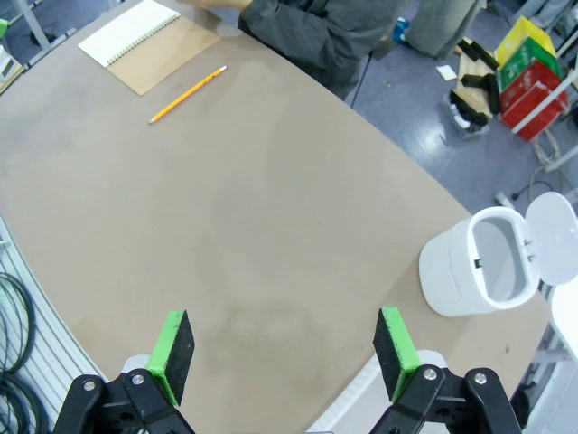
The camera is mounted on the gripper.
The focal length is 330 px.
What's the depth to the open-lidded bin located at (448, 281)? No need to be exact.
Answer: 0.40 meters
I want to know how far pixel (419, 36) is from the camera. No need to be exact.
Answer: 1.74 meters
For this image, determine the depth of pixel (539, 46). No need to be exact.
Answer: 1.44 meters
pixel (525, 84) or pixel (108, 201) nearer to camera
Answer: pixel (108, 201)
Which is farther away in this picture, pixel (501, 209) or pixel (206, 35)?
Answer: pixel (206, 35)
